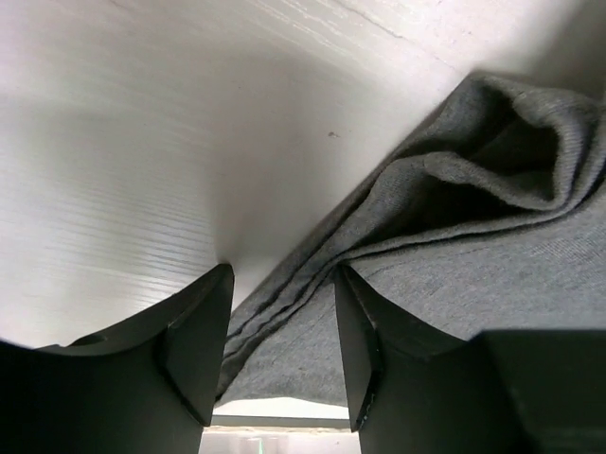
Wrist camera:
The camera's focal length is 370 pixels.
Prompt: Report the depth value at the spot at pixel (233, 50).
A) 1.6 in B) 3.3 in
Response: B

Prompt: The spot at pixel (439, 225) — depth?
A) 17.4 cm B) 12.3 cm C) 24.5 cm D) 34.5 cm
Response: B

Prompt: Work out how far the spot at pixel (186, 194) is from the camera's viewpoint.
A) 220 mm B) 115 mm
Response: B

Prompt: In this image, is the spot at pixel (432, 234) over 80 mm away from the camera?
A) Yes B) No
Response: A

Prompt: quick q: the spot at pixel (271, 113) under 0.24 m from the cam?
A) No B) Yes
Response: B

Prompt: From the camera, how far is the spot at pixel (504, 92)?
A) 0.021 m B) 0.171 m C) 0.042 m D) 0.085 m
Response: D

